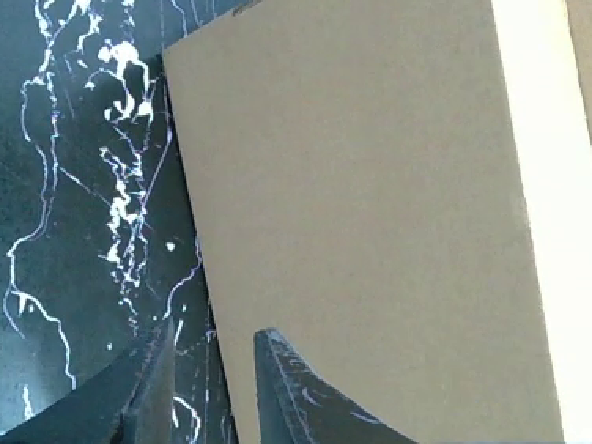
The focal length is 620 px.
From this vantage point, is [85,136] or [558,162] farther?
[85,136]

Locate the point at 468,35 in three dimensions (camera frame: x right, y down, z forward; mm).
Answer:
(58, -63, 219)

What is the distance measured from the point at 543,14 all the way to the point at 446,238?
0.288ft

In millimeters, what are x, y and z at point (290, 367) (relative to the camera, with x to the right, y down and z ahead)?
(-1, 27, 113)

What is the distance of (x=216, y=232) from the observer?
12.91 inches

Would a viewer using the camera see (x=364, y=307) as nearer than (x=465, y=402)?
No

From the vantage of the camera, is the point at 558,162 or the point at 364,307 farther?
the point at 364,307

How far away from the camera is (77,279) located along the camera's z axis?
27.7cm

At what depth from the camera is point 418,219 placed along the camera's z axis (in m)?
0.242

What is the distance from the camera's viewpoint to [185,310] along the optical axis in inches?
12.75

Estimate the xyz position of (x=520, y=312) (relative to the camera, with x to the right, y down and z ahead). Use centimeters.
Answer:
(7.7, 3.2, 22.0)

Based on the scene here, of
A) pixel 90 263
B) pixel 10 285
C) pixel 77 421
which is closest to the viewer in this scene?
pixel 77 421

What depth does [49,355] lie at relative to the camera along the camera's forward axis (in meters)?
0.261

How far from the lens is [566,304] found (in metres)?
0.224

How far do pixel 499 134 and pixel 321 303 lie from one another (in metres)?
0.108

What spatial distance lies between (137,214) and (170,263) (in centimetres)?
3.2

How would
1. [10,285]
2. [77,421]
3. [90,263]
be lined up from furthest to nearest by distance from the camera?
[90,263] → [10,285] → [77,421]

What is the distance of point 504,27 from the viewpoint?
0.216 m

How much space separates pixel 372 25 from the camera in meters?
0.245

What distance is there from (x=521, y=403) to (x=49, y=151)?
223mm

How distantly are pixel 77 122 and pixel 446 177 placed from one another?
0.564ft

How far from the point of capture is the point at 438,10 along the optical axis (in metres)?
0.226
